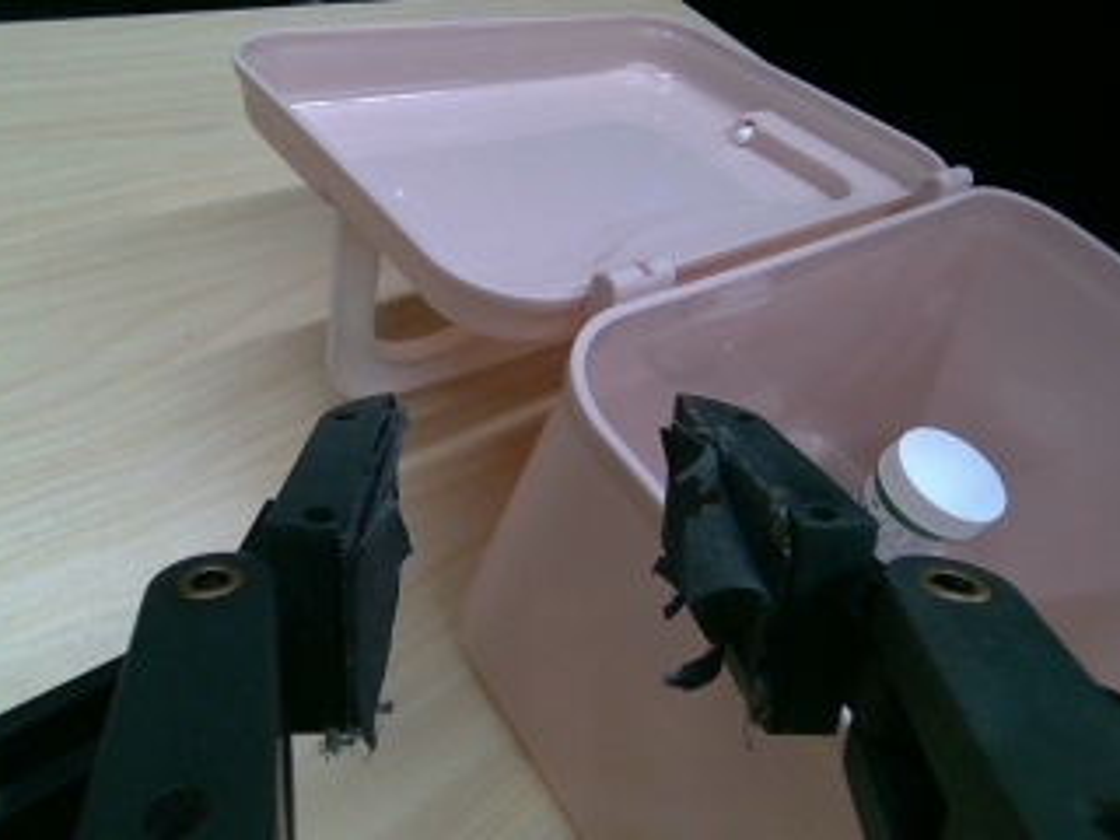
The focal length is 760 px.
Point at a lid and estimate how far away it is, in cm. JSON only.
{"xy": [540, 152], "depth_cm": 27.9}
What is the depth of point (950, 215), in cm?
24.6
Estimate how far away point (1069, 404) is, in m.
0.262
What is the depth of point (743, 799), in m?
0.150
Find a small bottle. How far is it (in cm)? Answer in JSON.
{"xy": [932, 498], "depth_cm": 25.5}
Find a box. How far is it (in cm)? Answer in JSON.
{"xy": [873, 299], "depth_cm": 25.5}
